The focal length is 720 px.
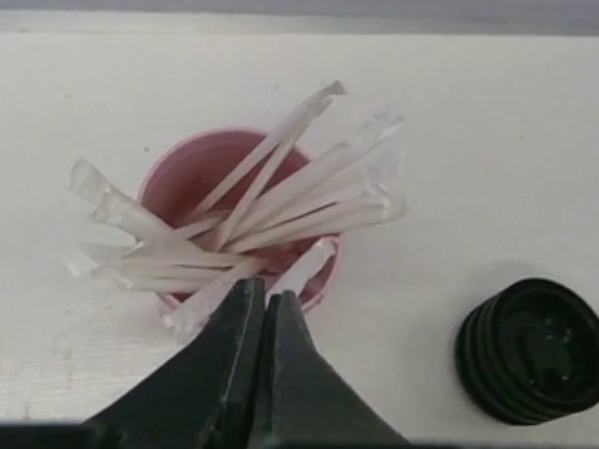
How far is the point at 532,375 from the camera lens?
0.465 meters

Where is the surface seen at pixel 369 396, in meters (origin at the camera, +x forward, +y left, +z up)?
(0.500, -0.049, -0.120)

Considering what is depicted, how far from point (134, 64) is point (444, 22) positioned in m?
0.256

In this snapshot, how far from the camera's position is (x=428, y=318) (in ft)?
1.705

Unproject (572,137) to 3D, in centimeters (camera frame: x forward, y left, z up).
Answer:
(57.6, -21.8, 6.9)

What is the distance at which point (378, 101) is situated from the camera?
1.847 ft

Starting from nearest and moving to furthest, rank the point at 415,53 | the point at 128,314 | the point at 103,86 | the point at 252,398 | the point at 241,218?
the point at 252,398
the point at 241,218
the point at 128,314
the point at 103,86
the point at 415,53

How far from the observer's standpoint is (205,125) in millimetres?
540

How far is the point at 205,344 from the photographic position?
0.354ft

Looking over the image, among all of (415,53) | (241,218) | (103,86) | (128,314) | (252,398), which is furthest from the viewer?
(415,53)

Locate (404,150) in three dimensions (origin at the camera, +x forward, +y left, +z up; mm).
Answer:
(554, -81, 57)

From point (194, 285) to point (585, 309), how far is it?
27.6 centimetres

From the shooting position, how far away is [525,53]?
0.592 meters

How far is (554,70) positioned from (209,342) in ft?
1.806

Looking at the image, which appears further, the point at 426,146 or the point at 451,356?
the point at 426,146

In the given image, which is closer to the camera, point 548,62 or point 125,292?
point 125,292

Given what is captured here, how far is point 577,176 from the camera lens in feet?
1.859

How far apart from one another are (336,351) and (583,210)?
22.5 cm

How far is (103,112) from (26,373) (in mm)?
194

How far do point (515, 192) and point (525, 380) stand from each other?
0.532ft

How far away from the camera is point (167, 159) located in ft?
1.203

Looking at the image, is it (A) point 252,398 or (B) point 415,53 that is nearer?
(A) point 252,398

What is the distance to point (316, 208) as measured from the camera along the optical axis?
1.210 ft
